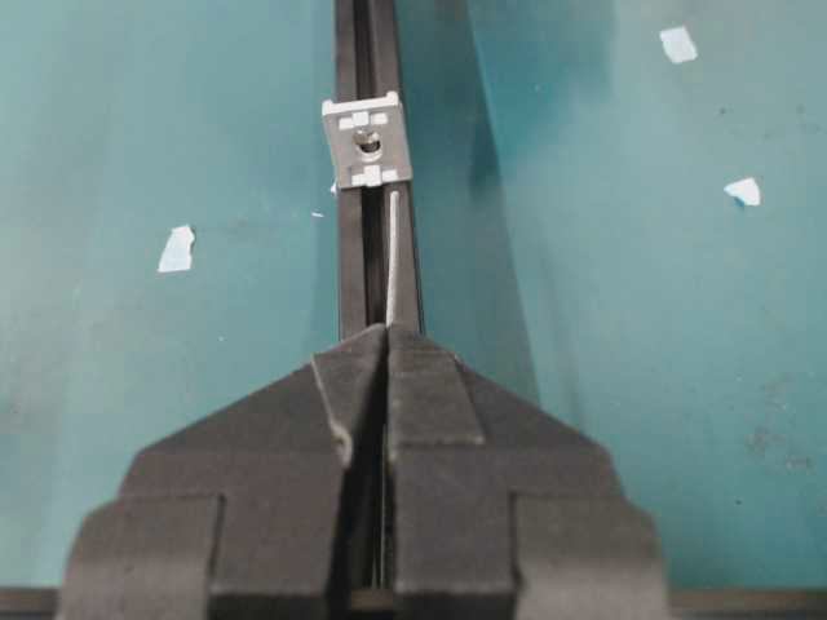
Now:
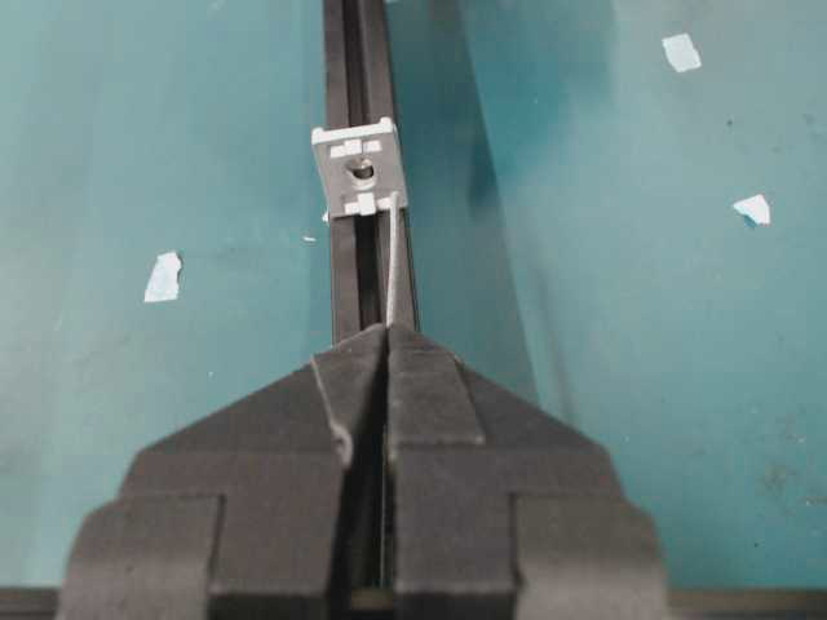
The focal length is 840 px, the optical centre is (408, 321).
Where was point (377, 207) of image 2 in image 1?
[383, 179]
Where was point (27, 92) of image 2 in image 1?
[47, 73]
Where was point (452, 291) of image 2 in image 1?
[454, 265]
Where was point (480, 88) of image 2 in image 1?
[483, 75]
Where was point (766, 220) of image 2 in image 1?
[756, 202]
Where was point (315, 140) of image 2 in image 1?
[326, 111]
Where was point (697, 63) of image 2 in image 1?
[693, 55]
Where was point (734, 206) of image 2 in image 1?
[725, 188]
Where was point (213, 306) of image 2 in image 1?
[224, 277]
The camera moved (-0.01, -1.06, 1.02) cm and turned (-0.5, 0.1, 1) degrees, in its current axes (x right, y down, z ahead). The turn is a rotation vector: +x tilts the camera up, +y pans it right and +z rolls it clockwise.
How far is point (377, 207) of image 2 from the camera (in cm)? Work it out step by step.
Match in image 1: (383, 179)
Lens distortion: small
With the camera's turn undone = (383, 179) rotated by (0.5, -0.1, -1) degrees = (379, 172)
Shift in y = 172 − 207 = -35 px
Pixels from centre = 172 − 321 = -149 px
Depth = (focal length × move down − pixels from centre × move ahead) / shift = (840 × (-1.06) − (-149) × 1.02) / (-35) = (-890.4 − (-151.98)) / (-35) = -738.42 / (-35) = 21.1 cm
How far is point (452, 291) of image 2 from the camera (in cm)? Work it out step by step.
Match in image 1: (454, 265)
Lens distortion: small
With the camera's turn undone = (454, 265) rotated by (0.5, -0.1, -1) degrees = (452, 257)
Shift in y = 257 − 291 = -34 px
Pixels from centre = 257 − 321 = -64 px
Depth = (focal length × move down − pixels from centre × move ahead) / shift = (840 × (-1.06) − (-64) × 1.02) / (-34) = (-890.4 − (-65.28)) / (-34) = -825.12 / (-34) = 24.3 cm
